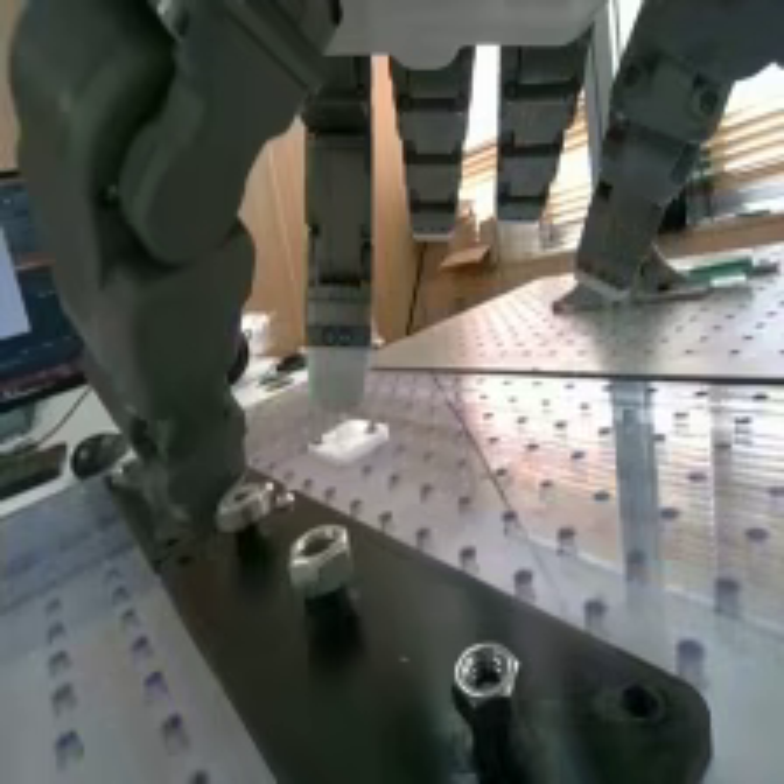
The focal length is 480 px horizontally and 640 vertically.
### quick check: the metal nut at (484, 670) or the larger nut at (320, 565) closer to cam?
The metal nut sits closer.

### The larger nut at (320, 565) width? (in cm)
Roughly 1.8 centimeters.

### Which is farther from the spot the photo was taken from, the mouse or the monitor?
The more distant is the monitor.

